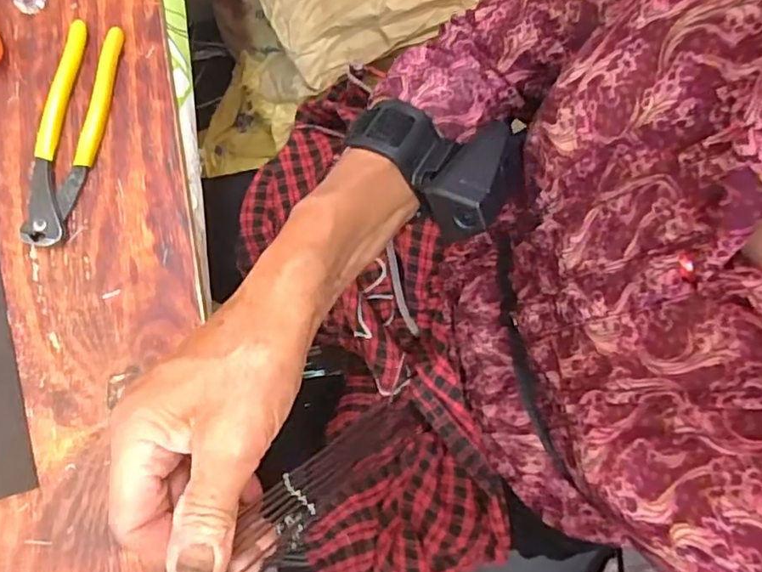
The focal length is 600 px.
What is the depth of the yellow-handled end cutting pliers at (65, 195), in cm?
42.7
